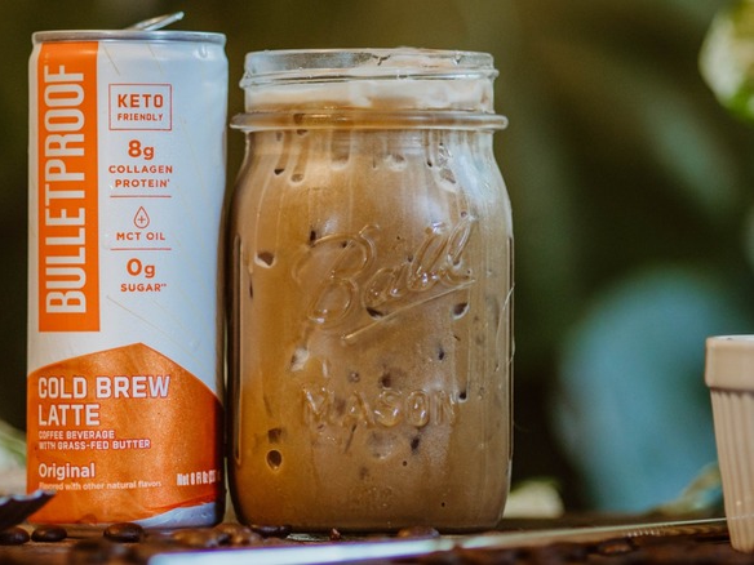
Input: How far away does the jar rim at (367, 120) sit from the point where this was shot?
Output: Roughly 54.5 centimeters
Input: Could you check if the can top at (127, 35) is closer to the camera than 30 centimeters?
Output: No
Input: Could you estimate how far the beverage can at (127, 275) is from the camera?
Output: Roughly 54.4 centimeters
